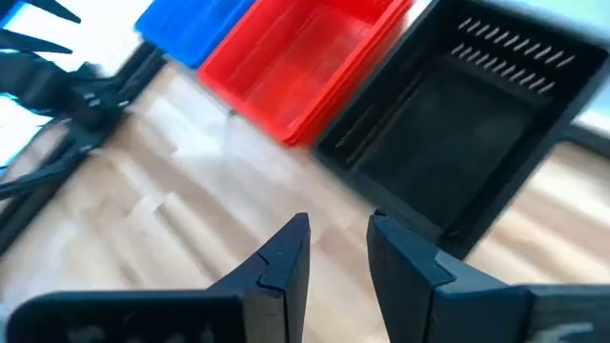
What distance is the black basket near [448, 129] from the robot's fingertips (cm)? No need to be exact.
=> 17
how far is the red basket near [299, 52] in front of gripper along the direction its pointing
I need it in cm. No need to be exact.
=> 24
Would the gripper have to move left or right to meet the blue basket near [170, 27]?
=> left
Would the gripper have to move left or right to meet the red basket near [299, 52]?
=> left
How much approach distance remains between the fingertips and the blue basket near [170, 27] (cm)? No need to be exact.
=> 29
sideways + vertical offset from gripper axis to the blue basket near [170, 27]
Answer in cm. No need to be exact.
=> left 17, up 9
